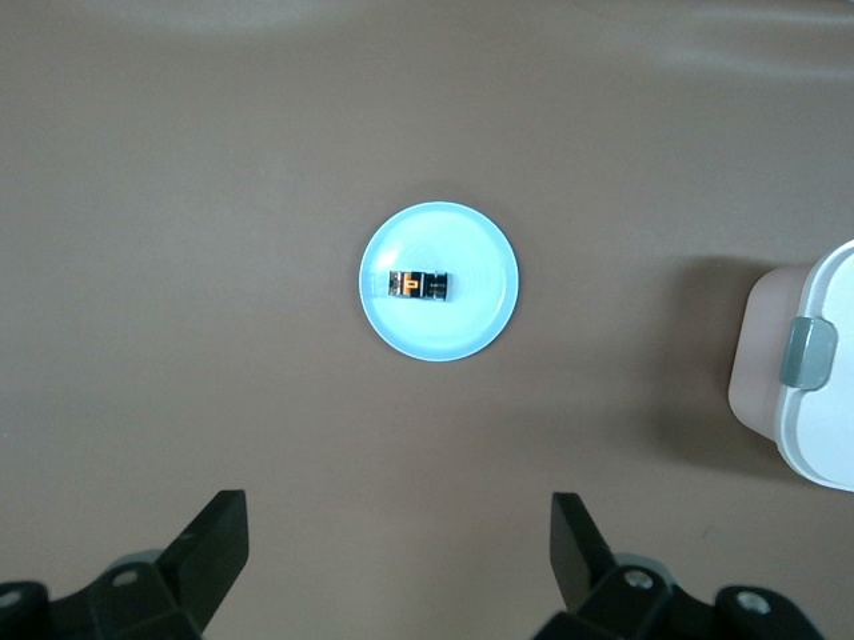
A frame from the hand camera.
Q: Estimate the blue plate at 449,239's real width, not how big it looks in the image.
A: roughly 18.6cm
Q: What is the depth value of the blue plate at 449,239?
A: roughly 61.4cm
